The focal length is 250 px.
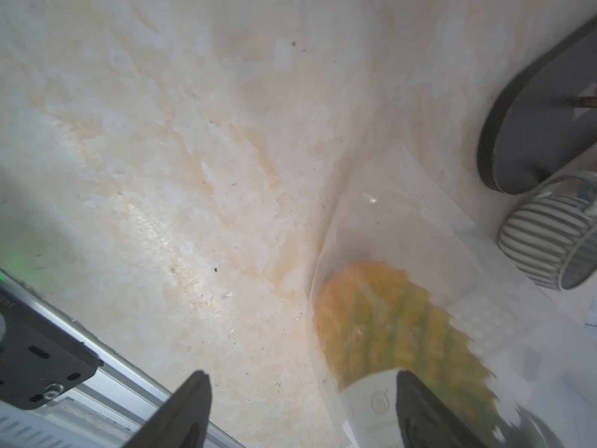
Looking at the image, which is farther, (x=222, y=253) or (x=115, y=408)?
(x=115, y=408)

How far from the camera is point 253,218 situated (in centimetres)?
21.8

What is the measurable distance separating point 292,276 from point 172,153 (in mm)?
151

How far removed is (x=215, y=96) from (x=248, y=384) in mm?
296

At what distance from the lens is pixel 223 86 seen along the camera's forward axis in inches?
6.82

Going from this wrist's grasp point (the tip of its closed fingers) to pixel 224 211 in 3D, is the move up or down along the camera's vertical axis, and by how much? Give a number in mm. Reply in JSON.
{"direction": "up", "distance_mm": 64}

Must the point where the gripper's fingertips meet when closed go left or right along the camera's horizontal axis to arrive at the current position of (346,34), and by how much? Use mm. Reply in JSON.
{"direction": "right", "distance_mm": 36}

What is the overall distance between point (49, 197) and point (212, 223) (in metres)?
0.10

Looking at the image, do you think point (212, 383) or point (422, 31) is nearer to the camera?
point (422, 31)

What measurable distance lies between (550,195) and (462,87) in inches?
6.95

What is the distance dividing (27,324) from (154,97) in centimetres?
18.5

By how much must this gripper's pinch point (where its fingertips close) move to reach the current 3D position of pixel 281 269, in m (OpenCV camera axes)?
(-0.015, -0.011, 0.156)

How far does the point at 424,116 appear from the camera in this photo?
232 millimetres

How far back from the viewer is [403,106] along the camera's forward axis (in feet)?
0.73

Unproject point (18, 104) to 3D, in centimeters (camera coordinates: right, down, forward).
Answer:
(-16.2, -6.4, 14.4)

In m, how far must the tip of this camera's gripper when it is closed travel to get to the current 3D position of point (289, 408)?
0.32

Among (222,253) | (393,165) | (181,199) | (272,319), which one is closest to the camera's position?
(181,199)

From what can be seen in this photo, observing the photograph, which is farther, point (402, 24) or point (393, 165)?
point (393, 165)

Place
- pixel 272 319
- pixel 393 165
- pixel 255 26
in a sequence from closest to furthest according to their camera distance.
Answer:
pixel 255 26 → pixel 393 165 → pixel 272 319

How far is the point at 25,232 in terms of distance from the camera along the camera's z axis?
0.551 ft

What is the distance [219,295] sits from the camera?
0.779 ft

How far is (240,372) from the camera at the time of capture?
0.944ft

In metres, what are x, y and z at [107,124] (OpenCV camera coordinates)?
(-0.123, -0.059, 0.161)

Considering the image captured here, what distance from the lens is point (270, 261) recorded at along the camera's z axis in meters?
0.24

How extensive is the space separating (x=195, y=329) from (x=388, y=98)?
267 millimetres

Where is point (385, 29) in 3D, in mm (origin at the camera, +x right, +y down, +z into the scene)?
(64, -134, 193)

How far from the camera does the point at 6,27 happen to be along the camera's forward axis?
0.433 feet
